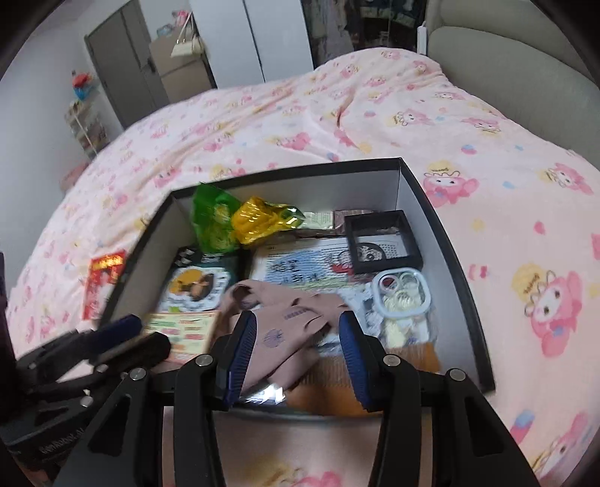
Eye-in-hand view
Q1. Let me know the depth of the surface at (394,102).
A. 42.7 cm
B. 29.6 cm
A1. A

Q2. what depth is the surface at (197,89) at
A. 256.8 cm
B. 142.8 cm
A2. B

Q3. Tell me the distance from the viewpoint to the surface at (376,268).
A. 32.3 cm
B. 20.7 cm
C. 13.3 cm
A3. B

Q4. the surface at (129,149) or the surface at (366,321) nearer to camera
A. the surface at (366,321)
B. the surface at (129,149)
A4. A

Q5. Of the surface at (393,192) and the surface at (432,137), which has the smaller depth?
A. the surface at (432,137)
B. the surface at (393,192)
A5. B

